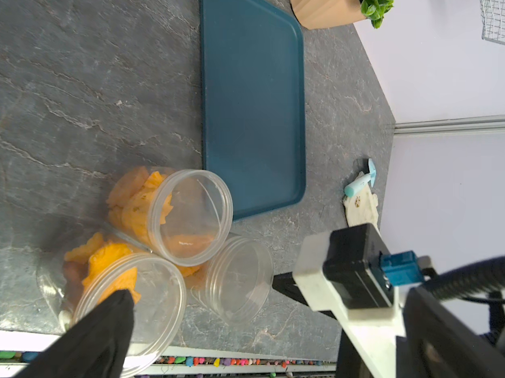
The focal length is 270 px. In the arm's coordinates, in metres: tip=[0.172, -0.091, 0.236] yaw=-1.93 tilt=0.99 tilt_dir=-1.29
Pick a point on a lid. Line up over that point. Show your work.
Lid: at (189, 237)
Going straight down, the gripper lands at: (65, 223)
Error right in the picture ≈ 0.042 m
Error up in the picture ≈ 0.000 m
Picture right, in the arm's axes = (cos(yaw), sin(yaw)) = (cos(-1.93), sin(-1.93)) = (-0.352, -0.936)
Picture up, in the arm's axes = (-sin(yaw), cos(yaw)) = (0.936, -0.352)
Move = error right × picture right + error up × picture up = 0.042 × (-0.352, -0.936) + 0.000 × (0.936, -0.352) = (-0.015, -0.039) m
Target = tip + move = (0.172, -0.091) + (-0.015, -0.039) = (0.157, -0.130) m
Length of the move = √((-0.015)² + (-0.039)²) = 0.042 m
Lined up before the move (within 0.02 m)? 0.042 ≥ 0.02, so no
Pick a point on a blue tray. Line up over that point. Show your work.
Blue tray: at (251, 35)
Going straight down, the gripper lands at: (65, 223)
Error right in the picture ≈ 0.219 m
Error up in the picture ≈ 0.227 m
Picture right, in the arm's axes = (cos(yaw), sin(yaw)) = (cos(-1.93), sin(-1.93)) = (-0.352, -0.936)
Picture up, in the arm's axes = (-sin(yaw), cos(yaw)) = (0.936, -0.352)
Move = error right × picture right + error up × picture up = 0.219 × (-0.352, -0.936) + 0.227 × (0.936, -0.352) = (0.135, -0.285) m
Target = tip + move = (0.172, -0.091) + (0.135, -0.285) = (0.307, -0.376) m
Length of the move = √(0.135² + (-0.285)²) = 0.315 m
Lined up before the move (within 0.02 m)? 0.315 ≥ 0.02, so no
